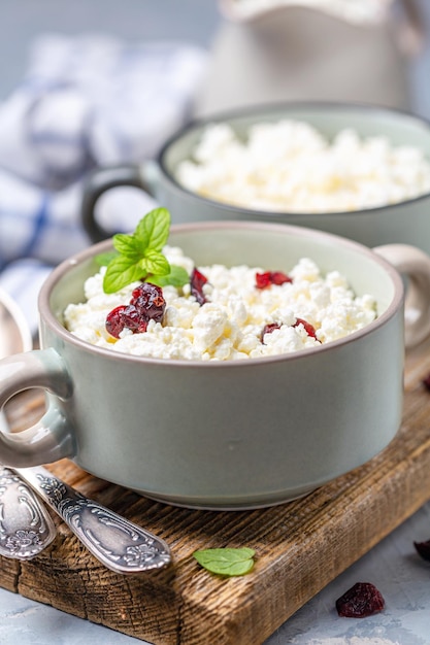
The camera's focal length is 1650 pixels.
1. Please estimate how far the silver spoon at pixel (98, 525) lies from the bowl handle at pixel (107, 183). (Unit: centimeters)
Measured in 3D, the distance from the silver spoon at pixel (98, 525) to the bowl handle at pixel (107, 183) is 19.0 centimetres.
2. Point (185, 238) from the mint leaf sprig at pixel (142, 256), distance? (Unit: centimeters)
A string stretched from point (185, 238) to the mint leaf sprig at pixel (142, 256) would measure 4.1 centimetres.
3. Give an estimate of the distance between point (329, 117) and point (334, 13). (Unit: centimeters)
As the crow flies, point (329, 117) to point (334, 13) is 6.7 centimetres.
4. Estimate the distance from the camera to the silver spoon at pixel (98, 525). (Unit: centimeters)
The z-distance from the camera to the silver spoon at pixel (98, 525) is 48.9 centimetres.
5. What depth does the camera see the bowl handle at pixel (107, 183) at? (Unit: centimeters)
The range from the camera to the bowl handle at pixel (107, 183) is 64.1 centimetres.
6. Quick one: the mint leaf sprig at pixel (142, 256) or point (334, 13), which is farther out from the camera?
Of point (334, 13) and the mint leaf sprig at pixel (142, 256), the one with the larger depth is point (334, 13).
